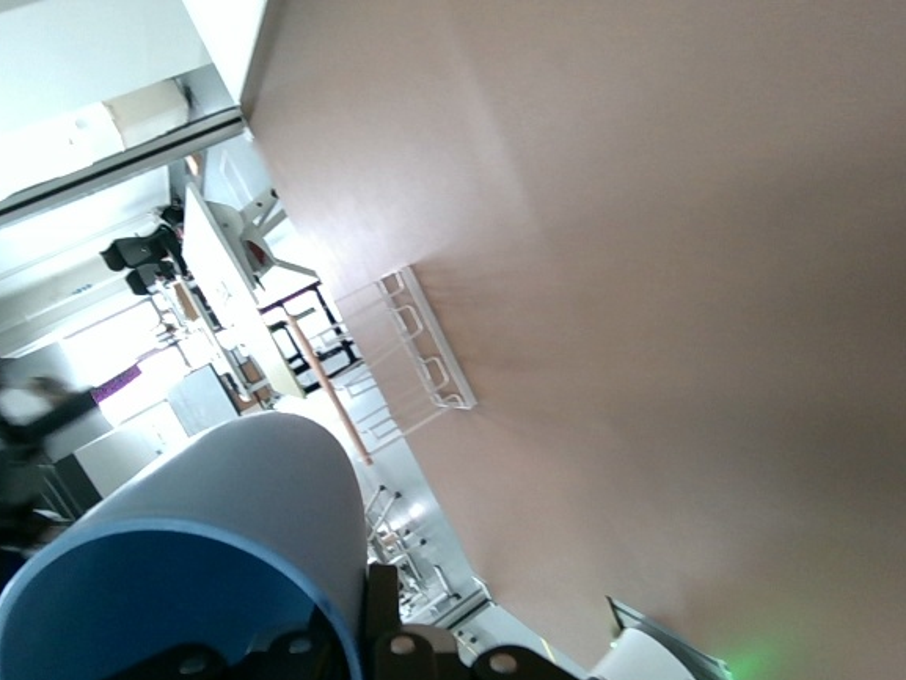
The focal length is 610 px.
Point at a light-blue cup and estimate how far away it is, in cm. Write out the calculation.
Pixel: (275, 553)
Opposite edges: (30, 559), (363, 586)
Size in pixels = sqrt((363 - 30)**2 + (586 - 559)**2) = 334 px
True size ~ 7.0 cm
Depth = focal length * true size / size in pixels = 610 * 7.0 / 334 = 12.8 cm
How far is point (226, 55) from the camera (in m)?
1.084
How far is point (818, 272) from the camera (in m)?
0.362
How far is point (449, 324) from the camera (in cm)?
85.7
